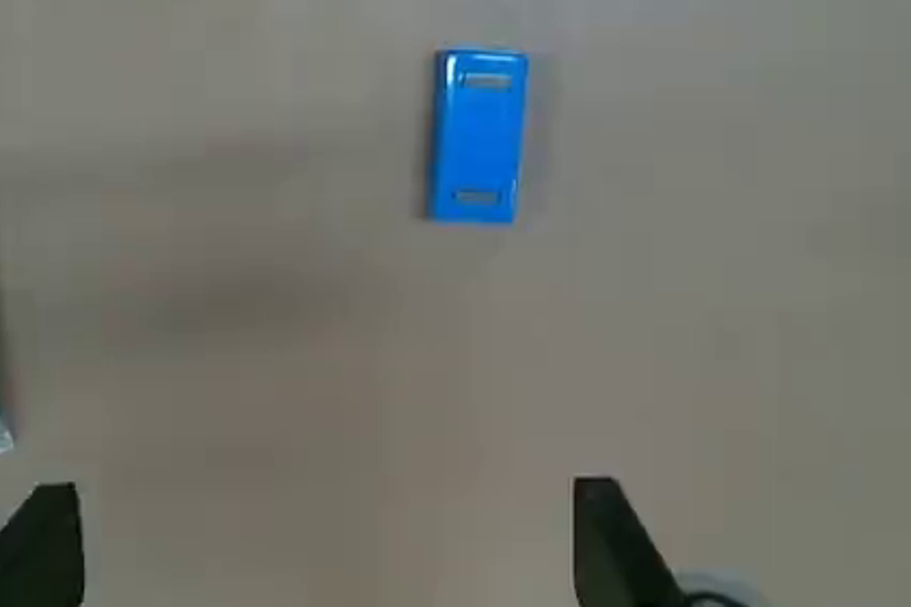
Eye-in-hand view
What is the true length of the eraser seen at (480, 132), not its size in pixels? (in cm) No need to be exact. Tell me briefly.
Around 11 cm, longest side.
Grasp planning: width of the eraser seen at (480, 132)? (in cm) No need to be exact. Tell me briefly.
6 cm
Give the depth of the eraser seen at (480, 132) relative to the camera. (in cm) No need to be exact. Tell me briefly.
Approximately 52 cm.
